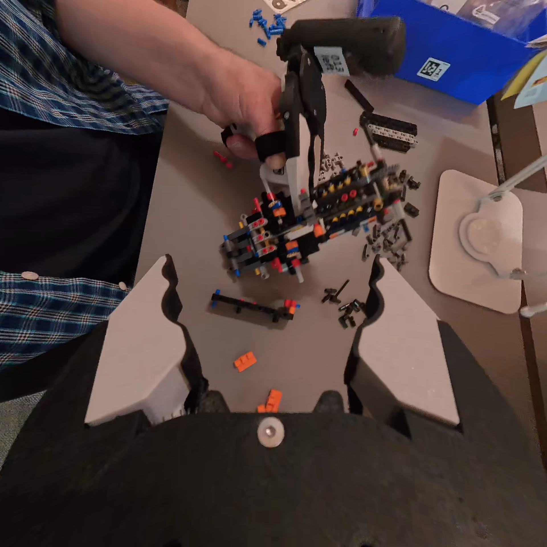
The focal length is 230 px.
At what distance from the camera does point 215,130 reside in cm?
34.5

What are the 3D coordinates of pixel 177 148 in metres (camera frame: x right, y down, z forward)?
(-0.139, -0.179, 0.330)

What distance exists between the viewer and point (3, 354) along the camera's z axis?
19.0 cm

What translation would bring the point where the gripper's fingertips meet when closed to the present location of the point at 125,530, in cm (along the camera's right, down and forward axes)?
(-2.5, 5.7, -11.5)

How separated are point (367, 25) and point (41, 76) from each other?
32.0cm

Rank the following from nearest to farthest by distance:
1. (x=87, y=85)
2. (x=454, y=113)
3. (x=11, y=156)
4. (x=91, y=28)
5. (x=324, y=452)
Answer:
(x=324, y=452) < (x=11, y=156) < (x=91, y=28) < (x=87, y=85) < (x=454, y=113)

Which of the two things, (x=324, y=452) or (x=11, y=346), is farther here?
(x=11, y=346)

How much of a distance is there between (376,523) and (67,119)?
0.353 m

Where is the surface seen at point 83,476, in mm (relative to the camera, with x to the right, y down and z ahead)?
(-38, 41, 46)

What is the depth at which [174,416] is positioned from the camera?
68 mm

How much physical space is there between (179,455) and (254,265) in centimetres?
23.0

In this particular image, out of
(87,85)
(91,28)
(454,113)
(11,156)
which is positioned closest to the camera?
(11,156)

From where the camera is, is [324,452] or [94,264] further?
[94,264]

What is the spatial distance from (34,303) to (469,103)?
2.408 ft

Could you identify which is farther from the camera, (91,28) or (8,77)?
(91,28)

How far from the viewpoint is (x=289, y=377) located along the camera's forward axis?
0.294 meters

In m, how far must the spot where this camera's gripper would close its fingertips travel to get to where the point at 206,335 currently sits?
0.184

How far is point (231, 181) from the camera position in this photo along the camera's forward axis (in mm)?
335

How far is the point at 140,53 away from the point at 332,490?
1.223 ft

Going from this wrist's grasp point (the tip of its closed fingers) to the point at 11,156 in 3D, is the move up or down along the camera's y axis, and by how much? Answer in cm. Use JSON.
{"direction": "up", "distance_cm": 8.2}

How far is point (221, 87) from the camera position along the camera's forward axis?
9.15 inches

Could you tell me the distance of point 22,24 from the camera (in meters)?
0.203

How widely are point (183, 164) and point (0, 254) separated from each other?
219 mm

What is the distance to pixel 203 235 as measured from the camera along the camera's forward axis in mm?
312

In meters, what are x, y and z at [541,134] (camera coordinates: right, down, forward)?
(0.545, -0.283, 0.468)

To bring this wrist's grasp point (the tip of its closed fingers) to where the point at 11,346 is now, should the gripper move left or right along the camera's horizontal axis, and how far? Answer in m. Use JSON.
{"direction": "left", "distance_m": 0.219}

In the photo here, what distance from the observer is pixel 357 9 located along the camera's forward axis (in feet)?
1.467
